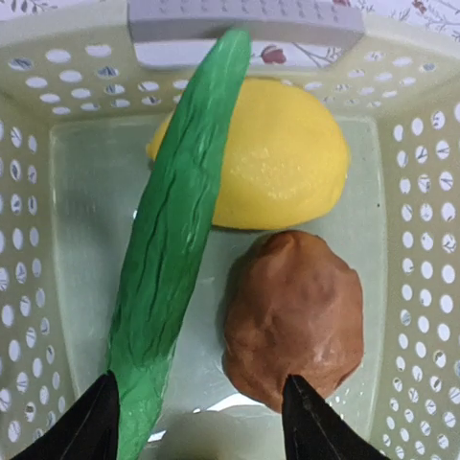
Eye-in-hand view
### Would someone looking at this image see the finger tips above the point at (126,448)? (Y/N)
Y.

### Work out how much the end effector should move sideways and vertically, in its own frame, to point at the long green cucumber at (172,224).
Left by 0.008 meters, up by 0.047 meters.

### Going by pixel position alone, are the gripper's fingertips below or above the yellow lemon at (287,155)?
Below.

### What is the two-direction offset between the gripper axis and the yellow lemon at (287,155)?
Right by 0.031 meters, up by 0.061 meters.

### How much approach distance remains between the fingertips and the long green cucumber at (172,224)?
Roughly 0.021 meters.

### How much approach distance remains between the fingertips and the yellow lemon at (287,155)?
Roughly 0.053 meters.

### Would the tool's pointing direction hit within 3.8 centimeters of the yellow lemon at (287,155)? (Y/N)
N.

